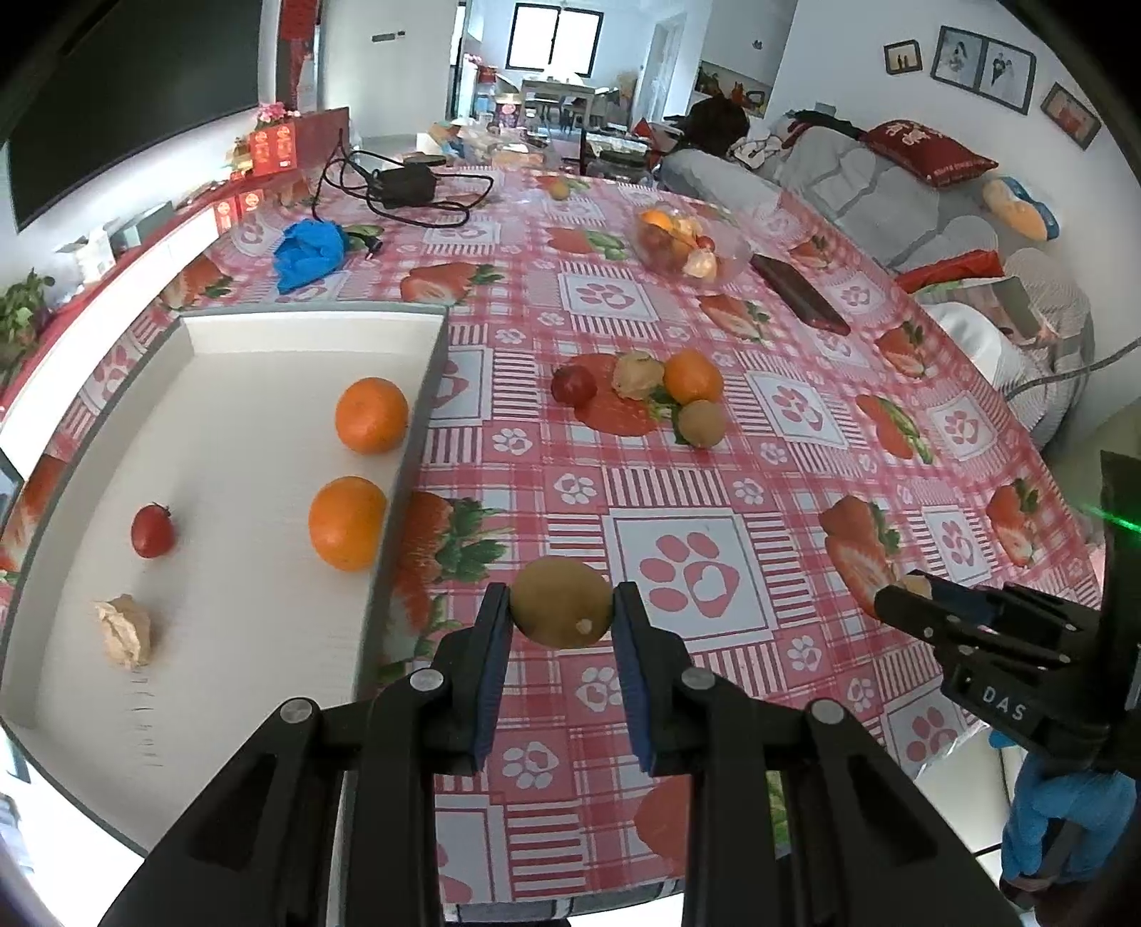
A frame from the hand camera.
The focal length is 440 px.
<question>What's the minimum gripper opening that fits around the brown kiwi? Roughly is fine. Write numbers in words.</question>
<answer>Three centimetres</answer>
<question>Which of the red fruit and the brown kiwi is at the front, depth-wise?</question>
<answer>The brown kiwi</answer>
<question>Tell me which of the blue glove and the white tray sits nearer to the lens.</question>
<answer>The white tray</answer>
